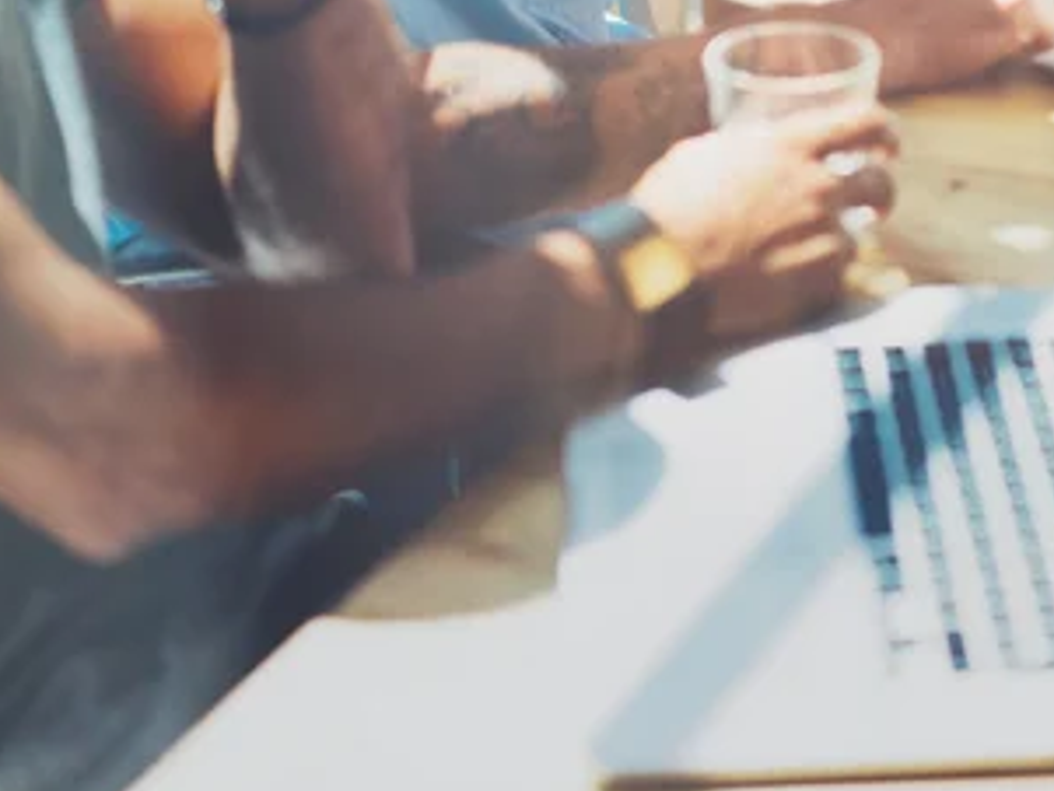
What's the distance from my viewpoint to the laptop keyboard seen at x=982, y=509? Use m.
Answer:
1.11
Tell me if the surface at x=660, y=400 is nearer to the camera than 2 m. Reply YES or NO.
Answer:
YES
Now determine: the surface at x=176, y=176 or the surface at x=716, y=337, which is farther from the camera?
Answer:
surface at x=176, y=176
Compute the depth of the surface at x=169, y=239 in camera coordinates. Use m.
Answer:
1.50
